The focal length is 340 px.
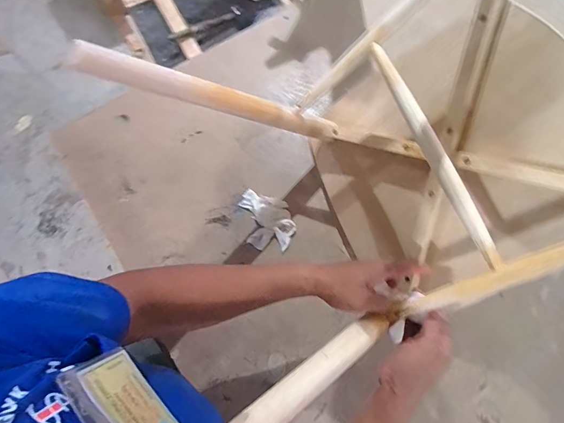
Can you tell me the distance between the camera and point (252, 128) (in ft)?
2.548

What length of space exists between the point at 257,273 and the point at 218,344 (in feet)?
0.959

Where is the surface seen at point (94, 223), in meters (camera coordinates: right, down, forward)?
(-0.385, 0.024, 0.759)

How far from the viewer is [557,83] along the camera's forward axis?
1.369 feet

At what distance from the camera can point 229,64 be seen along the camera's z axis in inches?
32.60

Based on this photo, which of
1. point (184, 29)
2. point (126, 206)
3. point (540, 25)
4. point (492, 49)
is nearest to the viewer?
point (540, 25)

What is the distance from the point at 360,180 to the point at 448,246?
0.198 m

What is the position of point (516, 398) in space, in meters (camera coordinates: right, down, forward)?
(0.435, 0.345, 0.601)

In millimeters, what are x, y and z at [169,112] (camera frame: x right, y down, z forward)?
(-244, -219, 780)

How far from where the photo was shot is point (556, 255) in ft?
1.136

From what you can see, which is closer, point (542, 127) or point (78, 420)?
point (78, 420)

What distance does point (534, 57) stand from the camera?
1.417ft

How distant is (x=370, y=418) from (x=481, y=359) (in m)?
0.329

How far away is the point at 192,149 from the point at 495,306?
0.714m

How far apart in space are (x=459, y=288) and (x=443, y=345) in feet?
0.297

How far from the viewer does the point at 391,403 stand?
432 mm

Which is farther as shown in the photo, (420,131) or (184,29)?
(184,29)

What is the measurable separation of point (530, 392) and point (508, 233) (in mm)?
357

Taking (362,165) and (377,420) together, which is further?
(362,165)

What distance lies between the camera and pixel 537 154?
44.2 cm

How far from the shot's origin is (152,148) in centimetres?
77.9

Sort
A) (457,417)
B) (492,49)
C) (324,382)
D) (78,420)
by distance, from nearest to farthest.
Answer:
(78,420), (324,382), (492,49), (457,417)

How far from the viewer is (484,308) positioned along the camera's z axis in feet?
2.154
